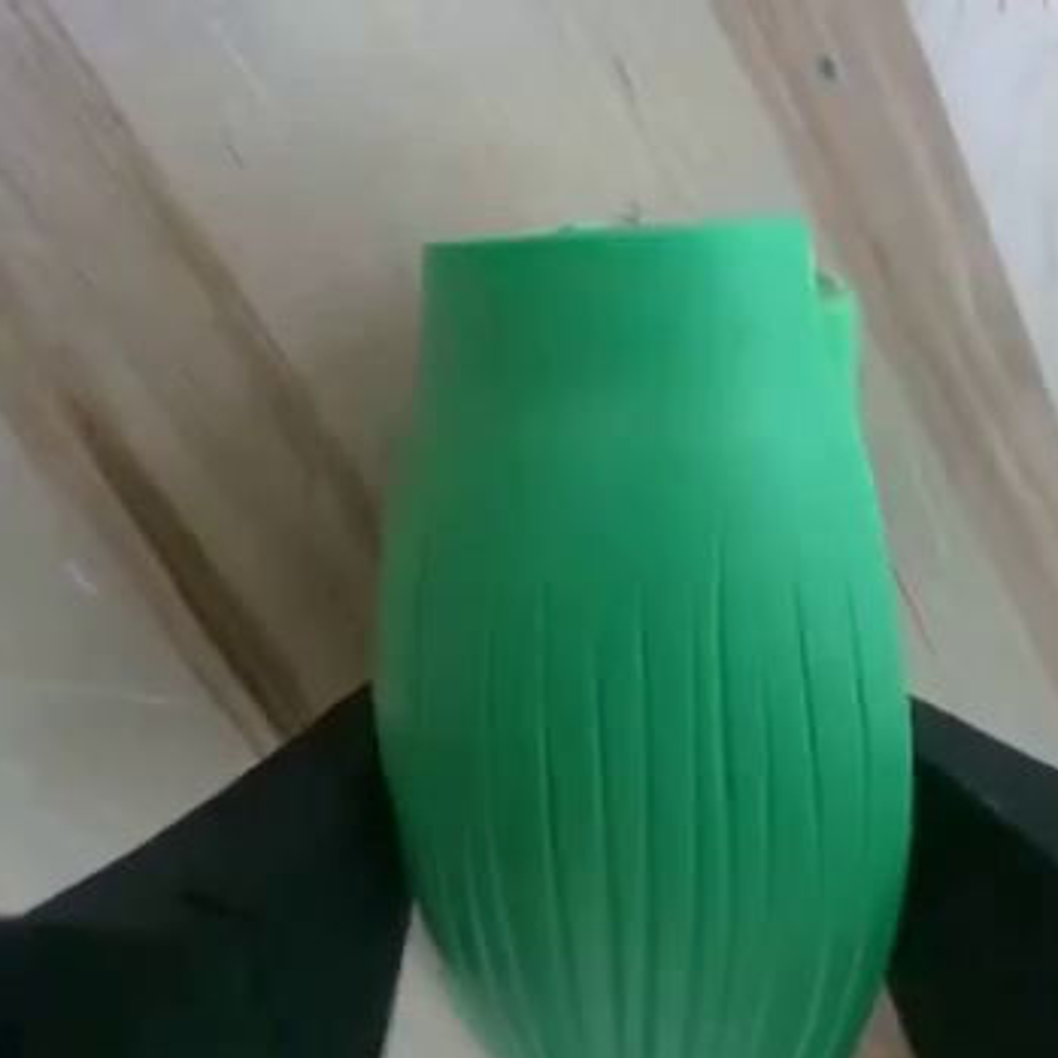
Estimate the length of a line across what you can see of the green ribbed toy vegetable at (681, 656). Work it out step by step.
Real span ~ 4.1 cm
Edges: (380, 656), (901, 656)
Span in the image = 901 - 380 = 521 px
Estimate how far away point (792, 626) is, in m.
0.07
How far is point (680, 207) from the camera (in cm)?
9.8
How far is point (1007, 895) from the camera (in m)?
0.07
